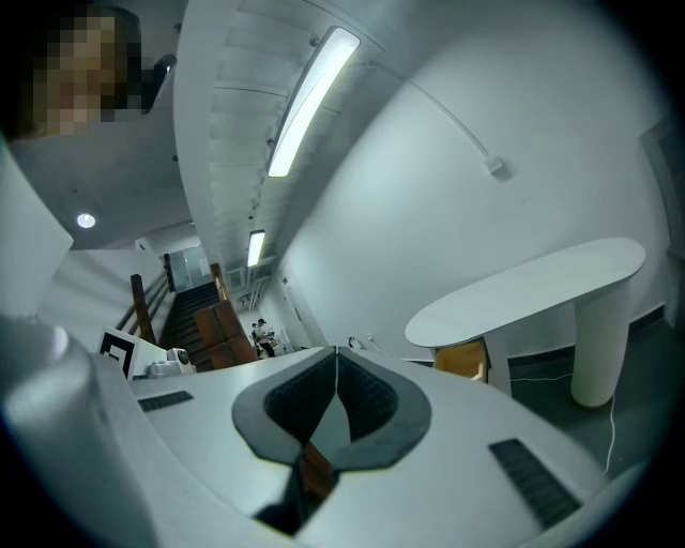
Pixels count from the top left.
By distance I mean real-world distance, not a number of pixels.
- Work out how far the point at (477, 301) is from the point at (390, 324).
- 1.000 m
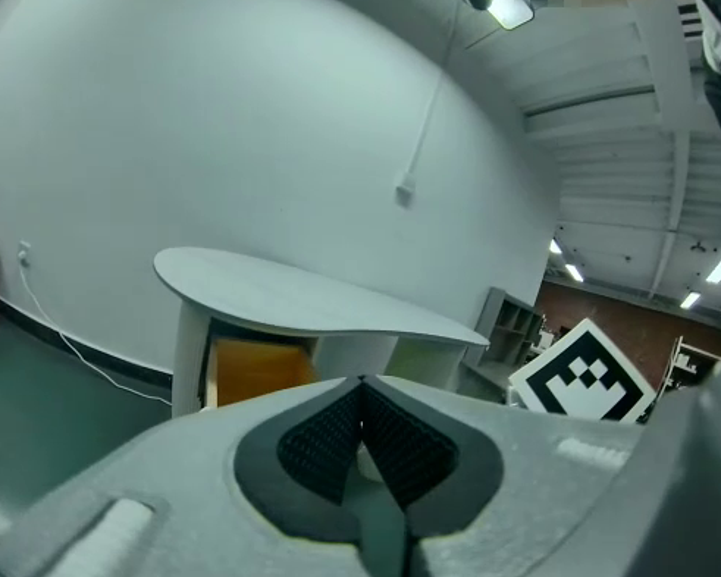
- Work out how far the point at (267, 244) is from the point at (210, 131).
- 0.514 m
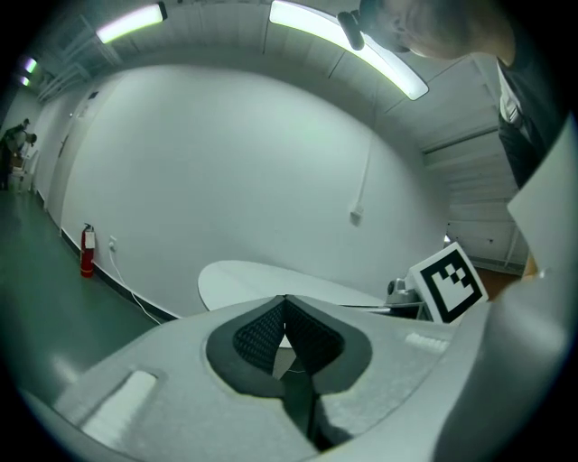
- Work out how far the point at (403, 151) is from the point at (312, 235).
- 1.415 m
